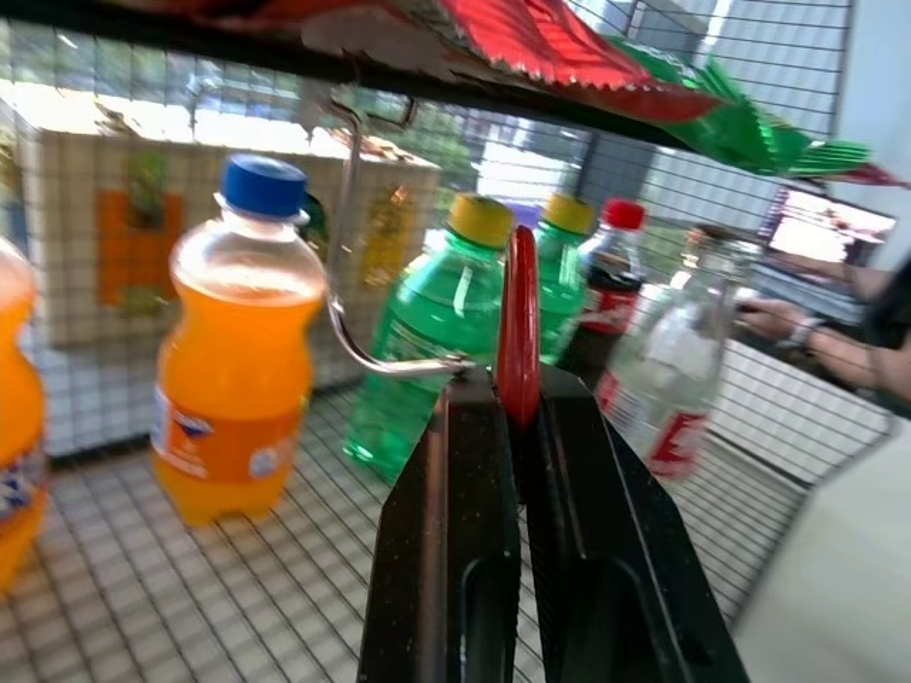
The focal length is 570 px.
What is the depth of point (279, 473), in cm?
24.7
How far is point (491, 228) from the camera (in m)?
0.26
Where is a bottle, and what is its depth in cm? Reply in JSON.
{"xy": [232, 392], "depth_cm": 21.6}
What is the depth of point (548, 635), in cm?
6.4
